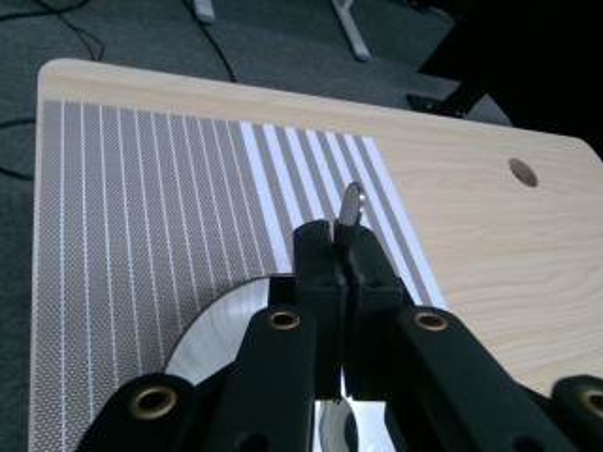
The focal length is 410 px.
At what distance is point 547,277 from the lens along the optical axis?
1.459 ft

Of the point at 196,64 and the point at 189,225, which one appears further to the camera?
the point at 196,64

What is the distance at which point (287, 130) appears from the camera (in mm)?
388

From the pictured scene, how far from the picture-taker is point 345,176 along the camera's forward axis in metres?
0.390

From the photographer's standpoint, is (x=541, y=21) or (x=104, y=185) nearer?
(x=104, y=185)

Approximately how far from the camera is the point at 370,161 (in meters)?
0.417

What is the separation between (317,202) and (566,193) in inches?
16.33

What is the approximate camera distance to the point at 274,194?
0.339 metres

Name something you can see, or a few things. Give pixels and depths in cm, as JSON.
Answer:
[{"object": "plate", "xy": [219, 334], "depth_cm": 24.2}]

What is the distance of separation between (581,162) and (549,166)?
0.328ft

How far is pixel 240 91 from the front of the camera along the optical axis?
391 mm

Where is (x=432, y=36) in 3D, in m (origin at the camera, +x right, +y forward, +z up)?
(0.769, 2.409, 1.115)

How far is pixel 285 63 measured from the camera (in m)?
1.638

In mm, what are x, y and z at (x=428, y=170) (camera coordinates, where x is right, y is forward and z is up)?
(140, 455, 61)

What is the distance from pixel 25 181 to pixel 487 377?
107.7 centimetres

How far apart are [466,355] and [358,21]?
233.1 centimetres

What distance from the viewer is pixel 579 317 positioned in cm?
43.3

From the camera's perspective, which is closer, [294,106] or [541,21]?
[294,106]
